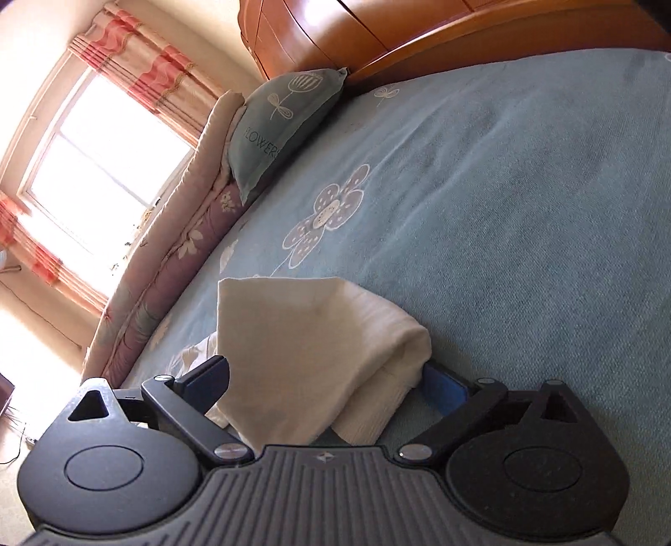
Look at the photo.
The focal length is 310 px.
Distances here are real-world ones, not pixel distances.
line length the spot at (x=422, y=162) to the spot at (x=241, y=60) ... 2316 mm
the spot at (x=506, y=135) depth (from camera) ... 189 mm
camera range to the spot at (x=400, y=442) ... 122 mm
